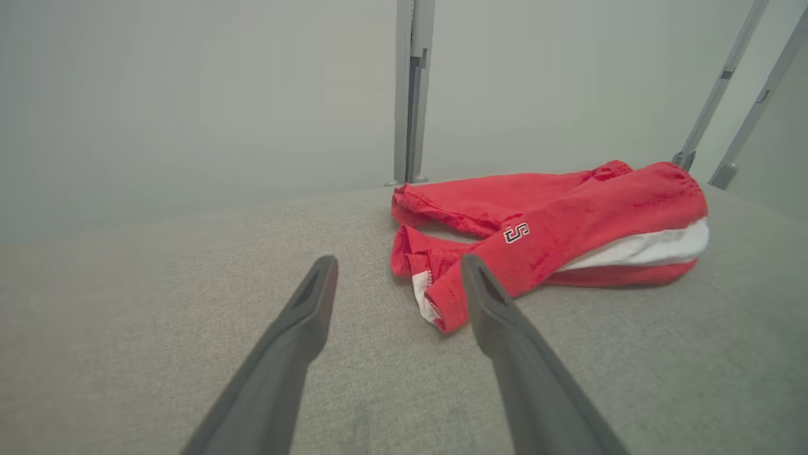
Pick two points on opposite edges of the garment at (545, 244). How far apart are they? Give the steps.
Actual span ≈ 25.9 cm
Edges: (390, 262), (707, 226)
Apparent span = √((707 − 390)² + (262 − 226)²) = 319 px
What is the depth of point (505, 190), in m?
0.322
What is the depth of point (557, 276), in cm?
22.8
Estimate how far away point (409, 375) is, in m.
0.170
